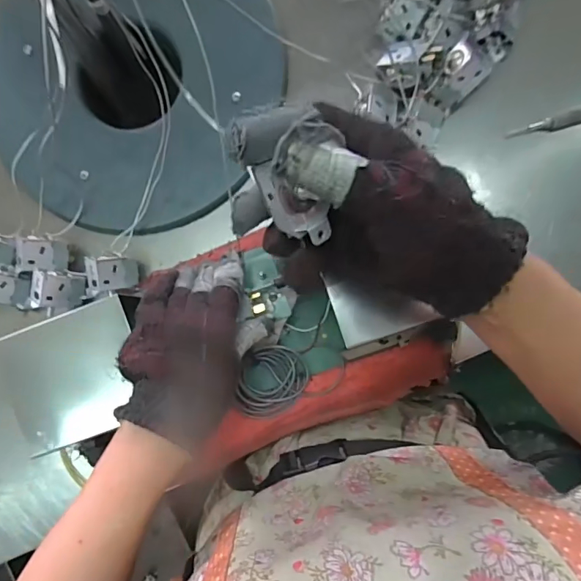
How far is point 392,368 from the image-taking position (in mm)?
461

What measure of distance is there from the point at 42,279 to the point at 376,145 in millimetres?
339

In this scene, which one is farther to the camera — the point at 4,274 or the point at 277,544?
the point at 4,274

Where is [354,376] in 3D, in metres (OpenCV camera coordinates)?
(0.063, 0.089, 0.462)

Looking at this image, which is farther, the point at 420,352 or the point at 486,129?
the point at 486,129

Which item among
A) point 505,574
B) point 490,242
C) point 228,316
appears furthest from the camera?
point 228,316

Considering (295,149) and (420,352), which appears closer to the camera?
(295,149)

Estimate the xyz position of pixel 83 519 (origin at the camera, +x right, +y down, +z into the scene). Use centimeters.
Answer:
(-14.8, 16.3, 30.2)

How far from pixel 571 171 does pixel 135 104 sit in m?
0.468

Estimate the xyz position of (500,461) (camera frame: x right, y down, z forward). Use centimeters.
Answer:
(15.0, 12.5, 33.0)

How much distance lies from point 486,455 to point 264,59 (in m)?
0.427

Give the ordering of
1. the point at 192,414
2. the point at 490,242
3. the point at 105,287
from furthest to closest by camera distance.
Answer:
the point at 105,287
the point at 192,414
the point at 490,242

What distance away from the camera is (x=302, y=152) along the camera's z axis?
0.239m

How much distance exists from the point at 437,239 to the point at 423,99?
253mm

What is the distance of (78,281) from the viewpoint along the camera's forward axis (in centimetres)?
45.2

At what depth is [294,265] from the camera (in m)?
0.293

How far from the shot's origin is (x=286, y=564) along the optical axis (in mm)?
231

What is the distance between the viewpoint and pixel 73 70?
483mm

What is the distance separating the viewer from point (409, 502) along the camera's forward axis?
0.269m

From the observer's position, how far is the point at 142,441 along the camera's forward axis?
1.053 ft

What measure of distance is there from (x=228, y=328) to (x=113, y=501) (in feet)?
0.501

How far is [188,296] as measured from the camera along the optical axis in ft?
1.243

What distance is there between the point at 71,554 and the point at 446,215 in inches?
12.59
